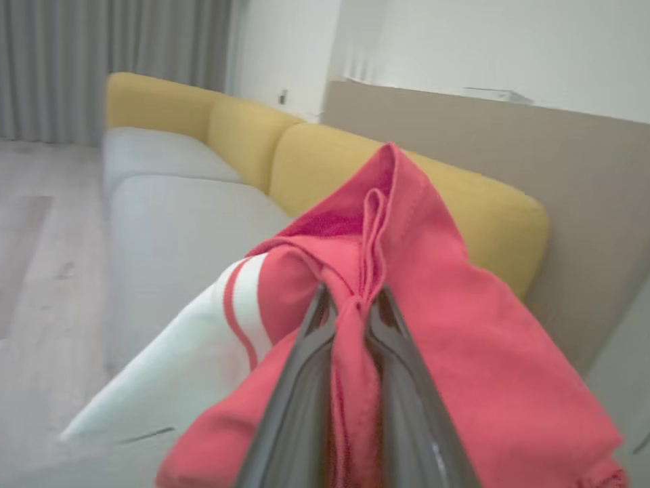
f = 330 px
Q1. Give me the range from the camera to the spot at (51, 146).
A1. 2.76 metres

Q2. Give me the range from the camera to the spot at (523, 161).
A2. 0.90 metres

Q3. Give me the range from the camera to the spot at (11, 141).
A3. 2.65 metres

Q4. Give me the range from the camera to the spot at (632, 78).
A4. 0.87 metres

Q5. Give me the range from the camera to the spot at (47, 255).
A5. 1.32 metres

Q6. Give me the range from the camera to the spot at (367, 45).
A6. 1.78 metres

Q7. How far off is the spot at (62, 123) from whoever took this picture?
A7. 2.89 metres

